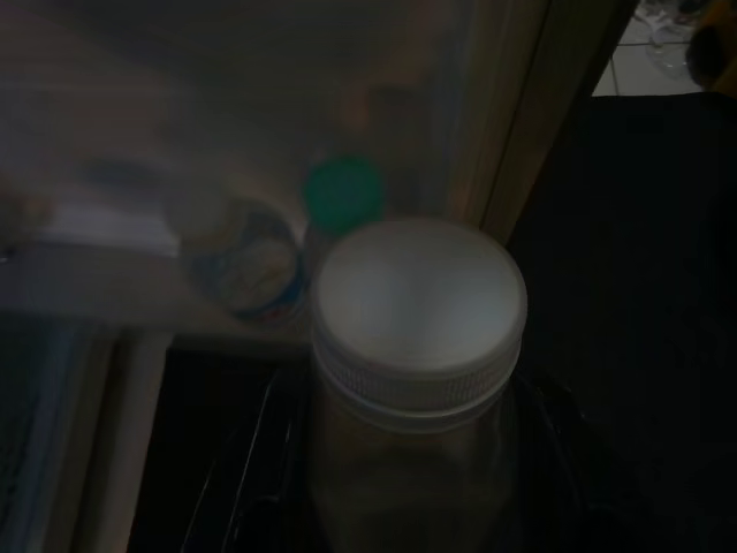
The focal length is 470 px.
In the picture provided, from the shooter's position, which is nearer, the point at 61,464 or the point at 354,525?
the point at 354,525

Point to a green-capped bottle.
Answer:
(341, 192)

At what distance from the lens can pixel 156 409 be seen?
405 millimetres

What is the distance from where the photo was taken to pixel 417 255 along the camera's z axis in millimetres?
79

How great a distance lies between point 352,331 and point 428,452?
0.079ft

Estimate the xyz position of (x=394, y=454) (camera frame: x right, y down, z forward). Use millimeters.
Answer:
(4, 29, 74)

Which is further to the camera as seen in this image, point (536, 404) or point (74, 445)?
point (74, 445)

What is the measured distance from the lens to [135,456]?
391 millimetres

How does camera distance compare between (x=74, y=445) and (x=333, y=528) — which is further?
(x=74, y=445)

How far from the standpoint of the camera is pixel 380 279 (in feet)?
0.245

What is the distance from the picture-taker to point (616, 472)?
68 mm

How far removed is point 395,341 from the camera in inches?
2.61

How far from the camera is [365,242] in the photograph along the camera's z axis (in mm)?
81

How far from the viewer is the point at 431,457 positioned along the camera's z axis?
0.244ft

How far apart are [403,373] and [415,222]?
3.1 centimetres

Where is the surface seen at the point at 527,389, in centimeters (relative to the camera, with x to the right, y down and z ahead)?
(2.7, 2.0, 8.0)

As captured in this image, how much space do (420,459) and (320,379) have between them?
0.067 feet

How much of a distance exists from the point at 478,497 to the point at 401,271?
0.136 ft
